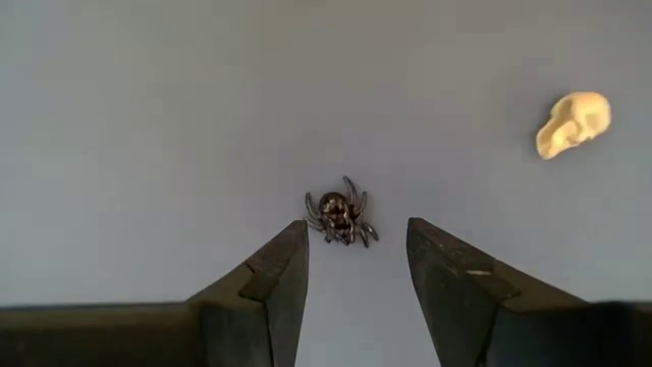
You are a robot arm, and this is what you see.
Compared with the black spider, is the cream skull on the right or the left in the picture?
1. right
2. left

1

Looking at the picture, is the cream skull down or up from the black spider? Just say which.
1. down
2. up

2

